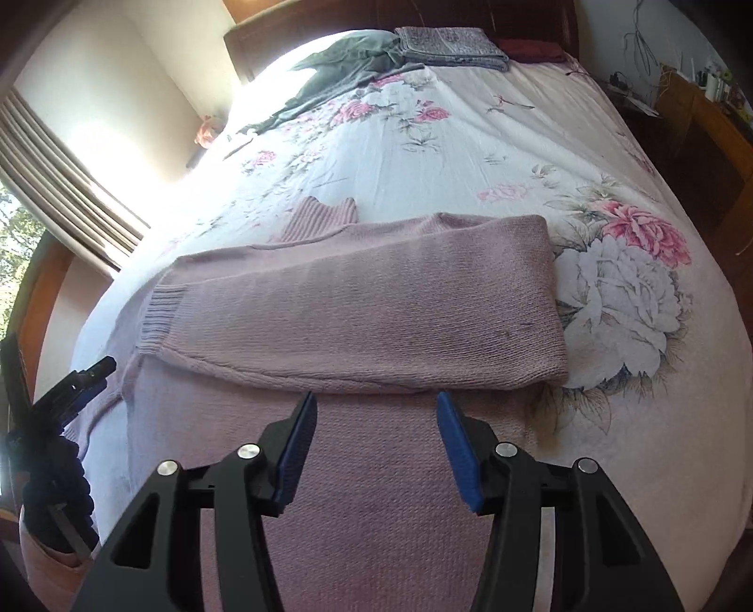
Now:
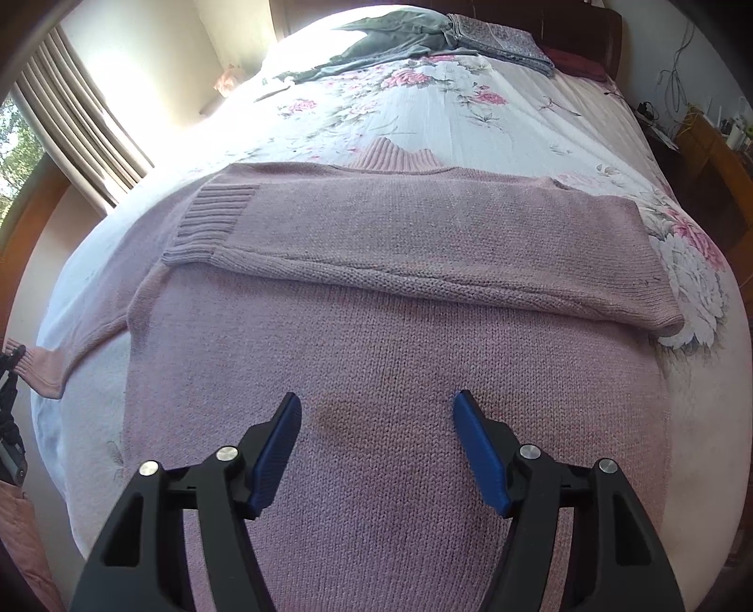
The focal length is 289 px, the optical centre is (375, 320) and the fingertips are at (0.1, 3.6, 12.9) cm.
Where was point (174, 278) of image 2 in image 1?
[145, 364]
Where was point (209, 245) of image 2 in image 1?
[157, 344]
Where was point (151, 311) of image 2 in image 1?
[134, 389]
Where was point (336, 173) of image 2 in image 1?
[252, 256]
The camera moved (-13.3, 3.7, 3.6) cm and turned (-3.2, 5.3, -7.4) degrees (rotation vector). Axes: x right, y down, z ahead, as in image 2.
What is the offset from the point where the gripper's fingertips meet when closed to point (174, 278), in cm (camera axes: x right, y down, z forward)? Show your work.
Match in image 1: (145, 364)
Lens distortion: too large to triangulate
Depth ≈ 19.3 cm
Right of the camera ≈ -16.5 cm
Down from the camera ≈ -3.4 cm
From the fingertips = (right, down, depth) - fingertips = (-16.5, -3.4, 19.3) - (0.1, 3.6, 12.9) = (-16.6, -7.0, 6.4) cm
Between the fingers? no
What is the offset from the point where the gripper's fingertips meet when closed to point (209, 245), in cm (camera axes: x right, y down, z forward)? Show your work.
Match in image 1: (157, 344)
Lens distortion: too large to triangulate
Depth ≈ 18.8 cm
Right of the camera ≈ -12.7 cm
Down from the camera ≈ -5.7 cm
From the fingertips = (right, down, depth) - fingertips = (-12.7, -5.7, 18.8) - (0.1, 3.6, 12.9) = (-12.8, -9.3, 5.9) cm
Between the fingers? no
